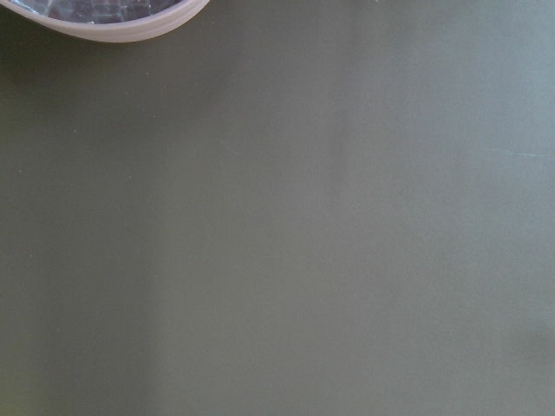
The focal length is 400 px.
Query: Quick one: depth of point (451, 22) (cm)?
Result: 36.4 cm.
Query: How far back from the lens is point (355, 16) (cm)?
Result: 35.3 cm.
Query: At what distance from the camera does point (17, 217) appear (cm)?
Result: 32.3 cm.
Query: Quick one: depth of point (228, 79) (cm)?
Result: 34.1 cm.
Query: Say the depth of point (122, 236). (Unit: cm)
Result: 33.3 cm.
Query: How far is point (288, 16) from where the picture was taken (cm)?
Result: 34.6 cm.
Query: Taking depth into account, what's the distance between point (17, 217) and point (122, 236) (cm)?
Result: 8.3 cm.
